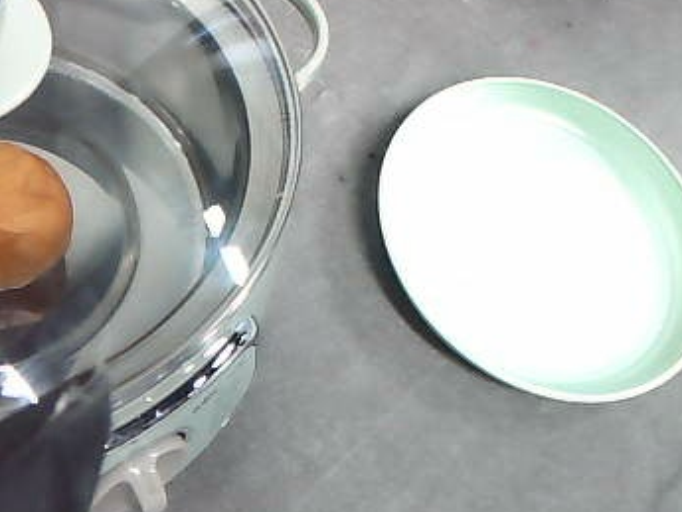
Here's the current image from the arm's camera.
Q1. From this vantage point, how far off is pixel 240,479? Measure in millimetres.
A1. About 417 millimetres

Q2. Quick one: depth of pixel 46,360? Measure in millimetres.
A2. About 393 millimetres

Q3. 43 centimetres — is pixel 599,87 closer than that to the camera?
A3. No

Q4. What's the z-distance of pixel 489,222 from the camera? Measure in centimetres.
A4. About 51.2 centimetres

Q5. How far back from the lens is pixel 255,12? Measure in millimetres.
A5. About 363 millimetres

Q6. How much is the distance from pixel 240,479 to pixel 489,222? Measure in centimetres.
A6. About 19.9 centimetres

